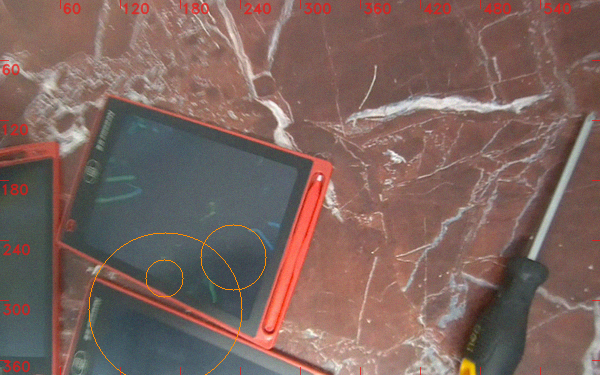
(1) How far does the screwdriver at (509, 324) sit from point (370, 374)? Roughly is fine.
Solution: About 0.09 m.
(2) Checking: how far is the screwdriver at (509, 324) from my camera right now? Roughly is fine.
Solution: About 0.24 m.
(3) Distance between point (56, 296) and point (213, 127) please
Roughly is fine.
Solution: About 0.21 m.
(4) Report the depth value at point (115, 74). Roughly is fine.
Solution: About 0.32 m.
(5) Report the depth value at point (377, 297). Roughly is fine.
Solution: About 0.27 m.
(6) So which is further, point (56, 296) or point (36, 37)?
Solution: Point (36, 37).
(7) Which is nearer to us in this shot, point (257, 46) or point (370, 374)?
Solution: Point (370, 374).
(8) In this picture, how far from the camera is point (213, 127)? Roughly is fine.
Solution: About 0.30 m.
